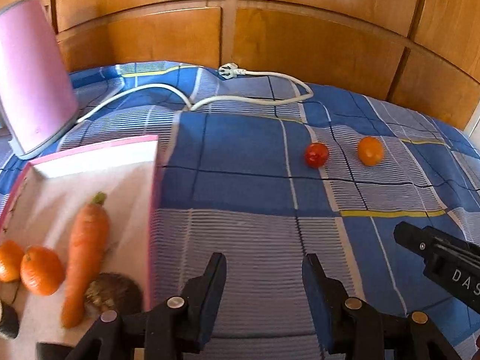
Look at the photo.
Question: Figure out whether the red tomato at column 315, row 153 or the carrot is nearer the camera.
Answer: the carrot

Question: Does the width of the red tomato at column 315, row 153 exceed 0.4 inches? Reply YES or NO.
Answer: YES

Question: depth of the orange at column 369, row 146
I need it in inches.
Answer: about 9.9 inches

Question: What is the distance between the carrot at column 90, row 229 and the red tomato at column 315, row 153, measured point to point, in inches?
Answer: about 8.7 inches

